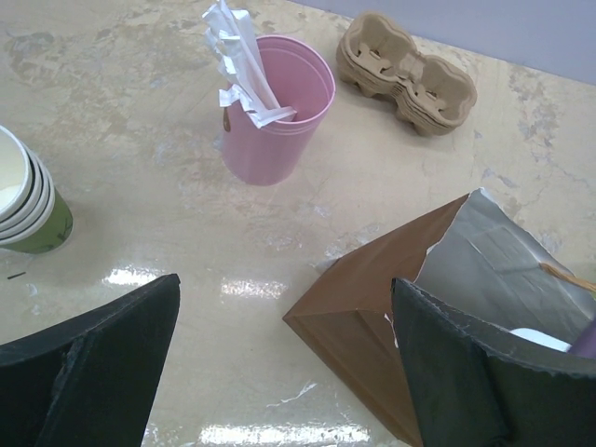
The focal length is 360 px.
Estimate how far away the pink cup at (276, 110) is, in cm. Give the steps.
Actual size ≈ 17.7 cm
Edge pixels: (245, 181), (305, 45)
Apparent size = √((305 − 245)² + (181 − 45)²) = 149 px
Distance = focal length × actual size ÷ apparent size = 360 × 17.7 ÷ 149 = 42.8 cm
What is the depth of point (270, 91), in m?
0.399
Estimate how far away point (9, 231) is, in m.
0.291
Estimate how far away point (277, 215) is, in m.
0.482
